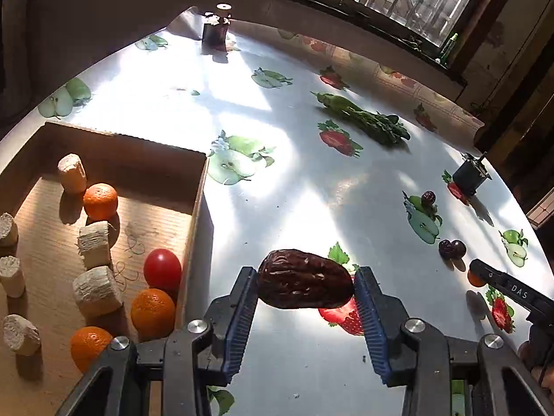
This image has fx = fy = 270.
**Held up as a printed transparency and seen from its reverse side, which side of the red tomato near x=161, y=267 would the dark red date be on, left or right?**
left

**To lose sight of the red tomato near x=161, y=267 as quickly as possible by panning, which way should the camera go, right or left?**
right

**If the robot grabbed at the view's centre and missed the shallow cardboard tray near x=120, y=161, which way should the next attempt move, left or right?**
left

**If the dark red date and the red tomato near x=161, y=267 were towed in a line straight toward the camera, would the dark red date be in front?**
yes

